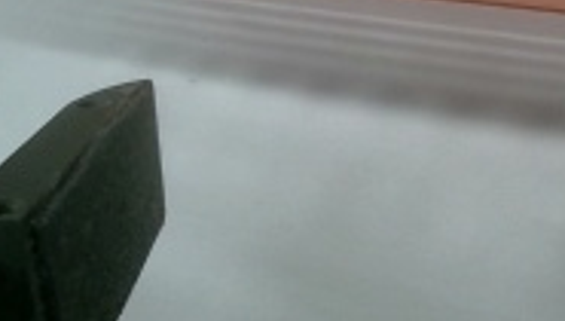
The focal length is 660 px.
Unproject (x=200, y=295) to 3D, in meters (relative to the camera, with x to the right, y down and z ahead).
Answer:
(-0.014, 0.024, 0.126)

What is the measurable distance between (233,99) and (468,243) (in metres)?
0.062

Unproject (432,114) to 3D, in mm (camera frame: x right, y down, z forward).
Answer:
(31, -10, 135)

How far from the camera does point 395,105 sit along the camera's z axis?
139mm

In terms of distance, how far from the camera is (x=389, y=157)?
13.2 cm

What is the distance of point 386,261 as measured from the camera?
0.120 m

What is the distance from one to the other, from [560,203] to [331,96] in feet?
0.173

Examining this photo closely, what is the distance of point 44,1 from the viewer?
0.616 ft

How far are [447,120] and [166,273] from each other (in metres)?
0.062

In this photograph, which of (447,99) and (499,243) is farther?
(447,99)

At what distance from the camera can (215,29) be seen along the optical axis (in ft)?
0.543

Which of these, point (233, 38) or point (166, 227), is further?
point (233, 38)

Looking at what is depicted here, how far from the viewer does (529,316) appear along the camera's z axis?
4.28 inches

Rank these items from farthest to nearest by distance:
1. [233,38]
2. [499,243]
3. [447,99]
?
[233,38] > [447,99] > [499,243]

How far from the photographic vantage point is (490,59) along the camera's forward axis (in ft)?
0.458

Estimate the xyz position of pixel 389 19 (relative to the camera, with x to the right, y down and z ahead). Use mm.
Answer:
(25, -33, 153)

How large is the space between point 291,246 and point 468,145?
0.130ft

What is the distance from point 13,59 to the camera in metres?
0.176

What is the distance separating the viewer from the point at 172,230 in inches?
5.31

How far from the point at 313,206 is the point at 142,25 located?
7.3 cm

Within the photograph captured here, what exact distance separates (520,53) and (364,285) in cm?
6.2

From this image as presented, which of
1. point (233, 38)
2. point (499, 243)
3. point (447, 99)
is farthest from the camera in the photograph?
point (233, 38)
